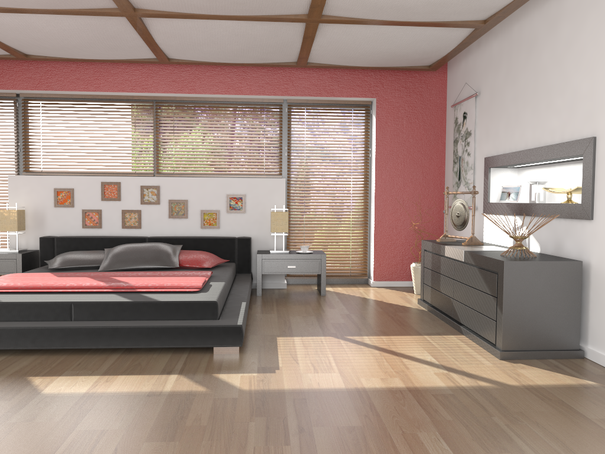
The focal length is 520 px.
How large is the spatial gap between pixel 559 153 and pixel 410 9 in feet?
4.76

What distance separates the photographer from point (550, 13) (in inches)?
147

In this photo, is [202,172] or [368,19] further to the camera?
[202,172]

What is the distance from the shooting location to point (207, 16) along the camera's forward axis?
401cm

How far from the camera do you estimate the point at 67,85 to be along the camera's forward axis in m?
5.56

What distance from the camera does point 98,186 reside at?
18.2 feet

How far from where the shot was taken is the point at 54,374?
2877 millimetres

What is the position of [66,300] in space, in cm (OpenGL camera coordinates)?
(-152, -47, -337)

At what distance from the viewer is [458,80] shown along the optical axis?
5513 mm

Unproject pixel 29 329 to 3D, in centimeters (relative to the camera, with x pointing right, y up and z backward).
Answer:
(-165, -62, -317)

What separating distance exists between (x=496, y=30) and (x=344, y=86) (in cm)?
172

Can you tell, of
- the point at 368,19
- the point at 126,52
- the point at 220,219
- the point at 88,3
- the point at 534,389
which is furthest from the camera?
the point at 220,219

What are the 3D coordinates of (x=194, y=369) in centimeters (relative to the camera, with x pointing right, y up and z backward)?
(-61, -81, -299)

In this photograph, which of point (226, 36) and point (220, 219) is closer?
point (226, 36)

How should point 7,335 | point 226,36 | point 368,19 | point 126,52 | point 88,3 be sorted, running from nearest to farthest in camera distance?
point 7,335, point 88,3, point 368,19, point 226,36, point 126,52

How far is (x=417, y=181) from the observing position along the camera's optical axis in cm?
588

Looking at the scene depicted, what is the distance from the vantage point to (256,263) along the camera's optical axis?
18.7 ft

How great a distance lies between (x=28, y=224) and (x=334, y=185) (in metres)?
3.32

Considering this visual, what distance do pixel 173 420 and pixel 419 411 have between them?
3.64 feet

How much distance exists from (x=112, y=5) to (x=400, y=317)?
3289 mm

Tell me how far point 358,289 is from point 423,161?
1605mm

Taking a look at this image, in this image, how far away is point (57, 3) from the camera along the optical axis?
3.74m

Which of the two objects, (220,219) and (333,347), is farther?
(220,219)
